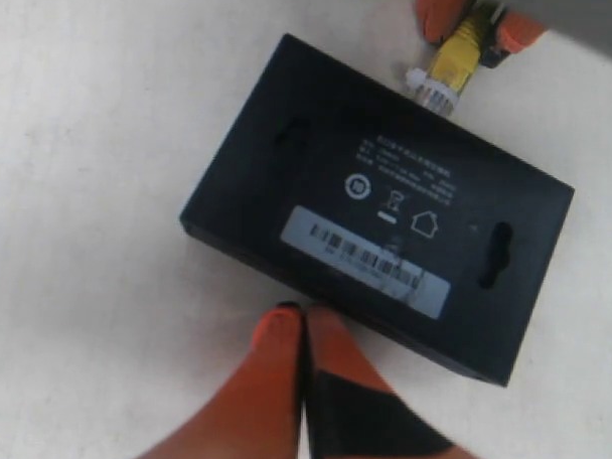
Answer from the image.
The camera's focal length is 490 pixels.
How far into the scene is the surface at 66,196, counting from the camera?
(A) 26 centimetres
(B) 13 centimetres
-> (B)
Work out how far the surface at 303,6 is from the camera's viewpoint.
(A) 15 centimetres
(B) 9 centimetres
-> (A)
Could you estimate how far the surface at 340,252 is from the camera?
(A) 6 centimetres
(B) 3 centimetres
(C) 2 centimetres
(D) 11 centimetres
-> (D)
Which one is more distant from the lens: the surface at 588,270 or the surface at 495,354?
(A) the surface at 588,270
(B) the surface at 495,354
-> (A)
The surface at 261,116 is how far from the camera?
(A) 22 centimetres
(B) 6 centimetres
(C) 12 centimetres
-> (C)
distance from camera to the surface at 432,204?
(A) 12 centimetres
(B) 22 centimetres
(C) 6 centimetres
-> (A)
If you measured straight from the surface at 261,116 to the surface at 66,196 with a ruler, what would you get?
(A) 5 centimetres
(B) 4 centimetres
(C) 13 centimetres
(D) 9 centimetres
-> (A)
